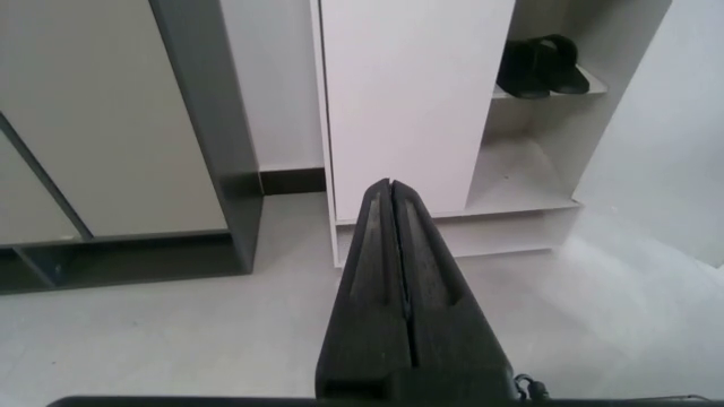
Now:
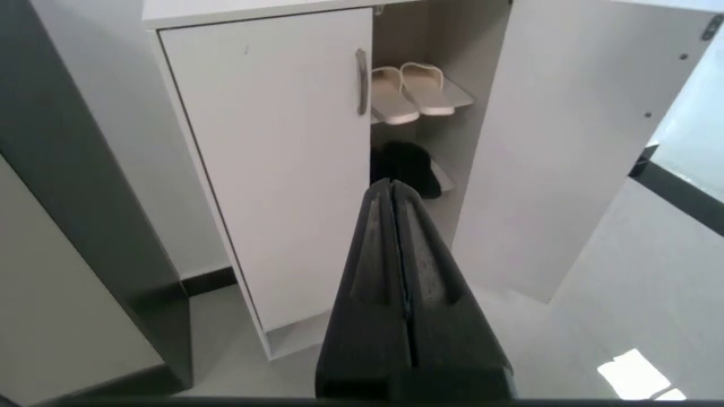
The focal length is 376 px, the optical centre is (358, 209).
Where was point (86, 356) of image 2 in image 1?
[153, 189]
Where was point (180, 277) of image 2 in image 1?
[260, 168]
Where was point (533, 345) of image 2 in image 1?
[673, 331]
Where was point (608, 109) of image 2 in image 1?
out of view
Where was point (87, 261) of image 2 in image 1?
[170, 45]
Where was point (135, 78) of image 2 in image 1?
out of view
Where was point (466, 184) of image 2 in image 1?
[632, 77]
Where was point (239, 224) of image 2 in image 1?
[342, 39]
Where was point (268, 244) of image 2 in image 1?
[369, 86]
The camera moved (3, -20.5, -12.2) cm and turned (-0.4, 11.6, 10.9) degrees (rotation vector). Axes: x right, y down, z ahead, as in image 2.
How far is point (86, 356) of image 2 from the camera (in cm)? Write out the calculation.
Same point in image 1: (153, 189)
Lens distortion: small
Corrected for the turn = (153, 189) rotated by (0.4, -11.6, -10.9) degrees = (40, 236)
Shift in y = 236 - 356 = -120 px
Pixels from centre = 236 - 209 = 27 px
Depth = (focal length * move down - pixels from centre * move ahead) / shift = (376 * (-20.5) - 27 * (-12.2)) / (-120) = (-7708 - (-329.4)) / (-120) = -7378.6 / (-120) = 61.5 cm
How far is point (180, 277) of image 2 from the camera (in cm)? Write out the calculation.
Same point in image 1: (260, 168)
Lens distortion: small
Corrected for the turn = (260, 168) rotated by (0.4, -11.6, -10.9) degrees = (166, 190)
Shift in y = 190 - 277 = -87 px
Pixels from centre = 190 - 209 = -19 px
Depth = (focal length * move down - pixels from centre * move ahead) / shift = (376 * (-20.5) - (-19) * (-12.2)) / (-87) = (-7708 - 231.8) / (-87) = -7939.8 / (-87) = 91.3 cm
